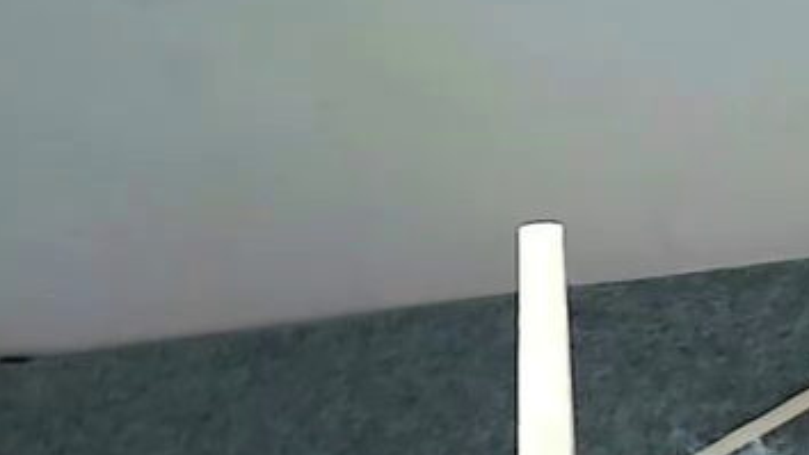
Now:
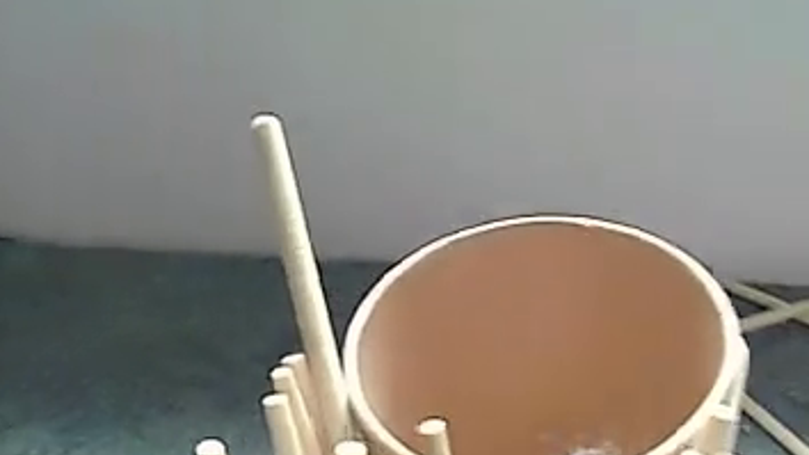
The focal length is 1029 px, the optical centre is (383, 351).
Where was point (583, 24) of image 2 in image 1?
[652, 5]
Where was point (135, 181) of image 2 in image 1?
[136, 279]
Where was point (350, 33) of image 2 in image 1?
[343, 80]
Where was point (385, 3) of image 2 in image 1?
[378, 38]
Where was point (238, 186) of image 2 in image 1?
[256, 262]
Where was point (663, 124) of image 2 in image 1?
[782, 96]
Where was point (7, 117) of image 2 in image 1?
out of view
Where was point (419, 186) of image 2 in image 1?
[473, 222]
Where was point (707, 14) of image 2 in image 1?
out of view
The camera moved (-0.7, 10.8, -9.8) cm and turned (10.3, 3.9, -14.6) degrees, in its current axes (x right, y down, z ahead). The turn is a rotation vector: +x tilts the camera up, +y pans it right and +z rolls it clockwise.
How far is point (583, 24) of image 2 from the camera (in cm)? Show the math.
Match in image 1: (652, 5)
Lens distortion: small
With the camera's turn undone = (652, 5) rotated by (-10.3, -3.9, 14.6) degrees = (622, 268)
Disparity in y = 268 - 24 = 244 px
Pixels from centre = 268 - 351 = -83 px
Depth = (focal length * move down - pixels from centre * move ahead) / disparity = (1029 * 10.8 - (-83) * (-9.8)) / 244 = (11113.2 - 813.4) / 244 = 10299.8 / 244 = 42.2 cm
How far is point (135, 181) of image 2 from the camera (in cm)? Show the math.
Match in image 1: (136, 279)
Lens distortion: small
With the camera's turn undone = (136, 279) rotated by (-10.3, -3.9, 14.6) degrees = (65, 393)
Disparity in y = 393 - 181 = 212 px
Pixels from centre = 393 - 351 = 42 px
Depth = (focal length * move down - pixels from centre * move ahead) / disparity = (1029 * 10.8 - 42 * (-9.8)) / 212 = (11113.2 - (-411.6)) / 212 = 11524.8 / 212 = 54.4 cm
